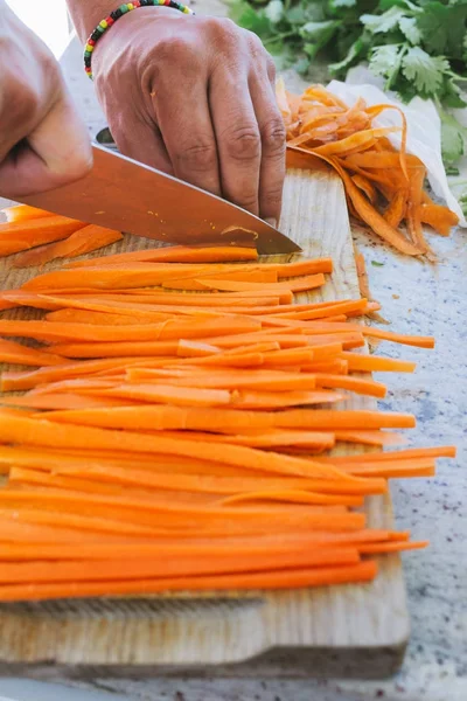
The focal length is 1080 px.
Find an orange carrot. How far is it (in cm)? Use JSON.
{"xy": [176, 256], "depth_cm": 57.7}
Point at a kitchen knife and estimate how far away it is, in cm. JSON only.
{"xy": [157, 207], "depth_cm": 56.4}
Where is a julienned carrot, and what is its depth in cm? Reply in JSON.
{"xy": [234, 418], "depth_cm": 48.8}
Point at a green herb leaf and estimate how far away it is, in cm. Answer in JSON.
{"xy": [424, 70], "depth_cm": 70.1}
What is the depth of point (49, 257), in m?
0.59
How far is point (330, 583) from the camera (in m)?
0.44
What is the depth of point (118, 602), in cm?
44.8
